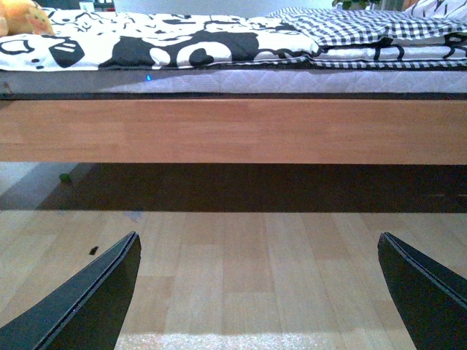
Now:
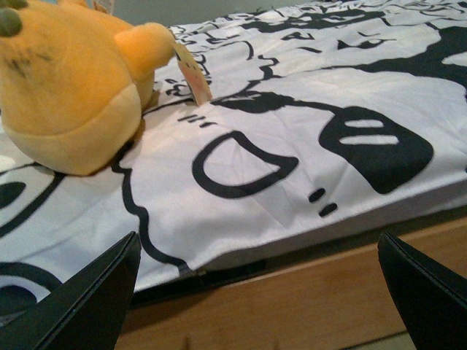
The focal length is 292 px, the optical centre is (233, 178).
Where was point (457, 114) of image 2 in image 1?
out of view
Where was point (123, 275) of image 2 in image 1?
on the gripper
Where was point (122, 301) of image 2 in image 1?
on the gripper
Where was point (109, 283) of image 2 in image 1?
on the gripper
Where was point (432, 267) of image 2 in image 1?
on the gripper
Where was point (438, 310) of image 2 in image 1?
on the gripper
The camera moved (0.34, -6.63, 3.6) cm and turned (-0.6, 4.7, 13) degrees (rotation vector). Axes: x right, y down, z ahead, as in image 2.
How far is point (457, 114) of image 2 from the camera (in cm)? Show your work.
Same point in image 1: out of view, so can't triangulate
Estimated depth ≈ 23.7 cm
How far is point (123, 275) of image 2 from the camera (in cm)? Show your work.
Same point in image 1: it moves with the camera, so can't triangulate
Estimated depth ≈ 8.6 cm
